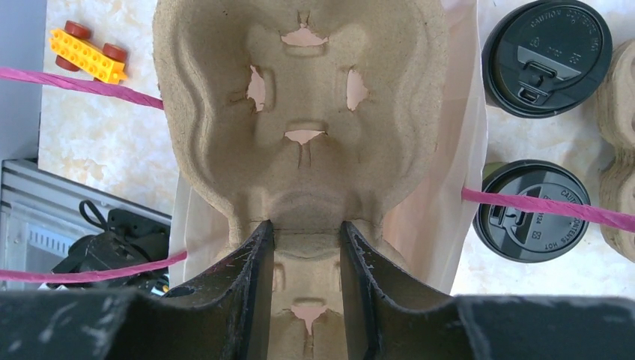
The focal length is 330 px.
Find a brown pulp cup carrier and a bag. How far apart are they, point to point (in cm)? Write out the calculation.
Brown pulp cup carrier: pixel (303, 112), depth: about 15.9 cm
Bag: pixel (438, 226), depth: about 16.6 cm
Offset in the image plane: about 8.9 cm
Depth offset = 16.6 - 15.9 = 0.7 cm
Total distance = sqrt(offset in the image plane^2 + depth offset^2) = sqrt(8.9^2 + 0.7^2) = 8.9 cm
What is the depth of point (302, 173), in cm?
14.2
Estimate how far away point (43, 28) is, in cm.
47.2
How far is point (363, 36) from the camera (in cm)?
13.8
